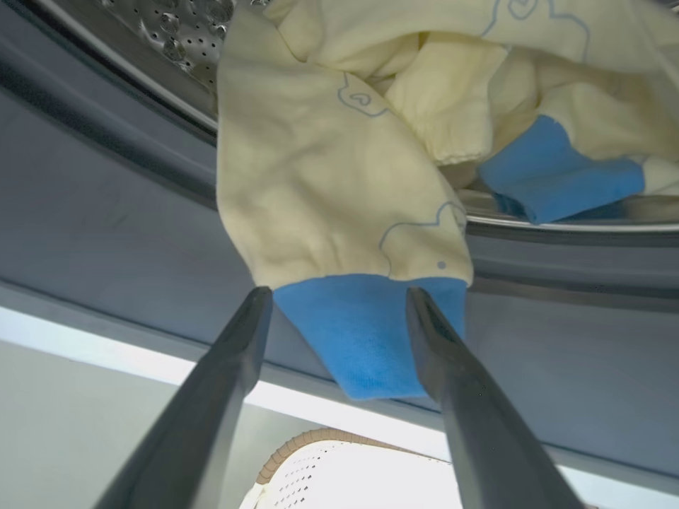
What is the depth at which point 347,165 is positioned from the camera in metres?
0.157

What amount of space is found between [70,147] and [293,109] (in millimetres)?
91

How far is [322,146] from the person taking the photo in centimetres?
15.8

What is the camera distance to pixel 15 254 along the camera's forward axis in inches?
3.70

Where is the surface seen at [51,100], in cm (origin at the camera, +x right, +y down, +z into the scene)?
(-9.4, -5.0, 10.7)

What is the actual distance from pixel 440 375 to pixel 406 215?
0.288ft

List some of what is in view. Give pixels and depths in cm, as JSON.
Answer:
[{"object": "grey gasket", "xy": [66, 177], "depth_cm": 10.8}, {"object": "blue cuff", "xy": [369, 338], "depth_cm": 12.9}, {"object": "clothes", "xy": [341, 177], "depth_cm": 15.5}]

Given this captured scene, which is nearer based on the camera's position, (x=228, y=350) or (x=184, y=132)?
(x=228, y=350)

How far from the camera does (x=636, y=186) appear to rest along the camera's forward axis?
0.450 feet

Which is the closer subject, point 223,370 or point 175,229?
point 223,370

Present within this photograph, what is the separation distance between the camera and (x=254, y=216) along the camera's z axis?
0.141 m

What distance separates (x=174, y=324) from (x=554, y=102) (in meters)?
0.203

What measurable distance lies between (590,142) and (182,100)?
190 millimetres

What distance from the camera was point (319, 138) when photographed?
15.9cm

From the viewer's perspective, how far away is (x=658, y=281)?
12.2cm

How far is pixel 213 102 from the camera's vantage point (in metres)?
0.153

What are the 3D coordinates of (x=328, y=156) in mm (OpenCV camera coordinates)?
(-5, -45, 157)
